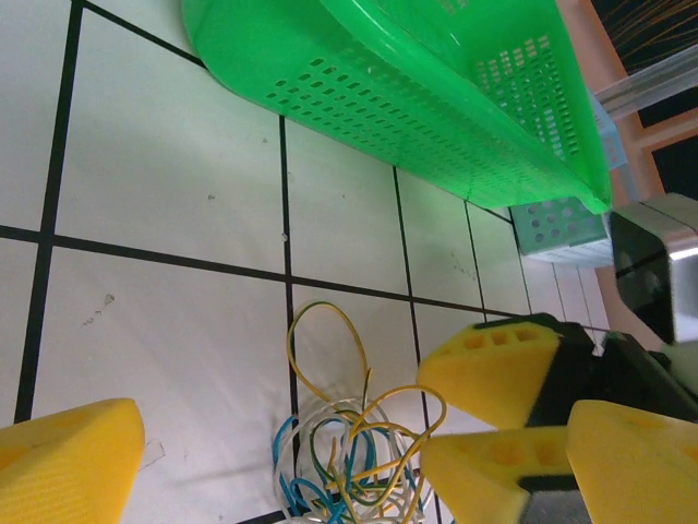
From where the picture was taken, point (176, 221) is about 17.3 cm away.
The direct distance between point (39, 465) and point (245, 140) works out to 17.3 cm.
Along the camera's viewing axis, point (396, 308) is 26.5 cm out.
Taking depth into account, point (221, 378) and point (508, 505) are 11.0 cm apart.
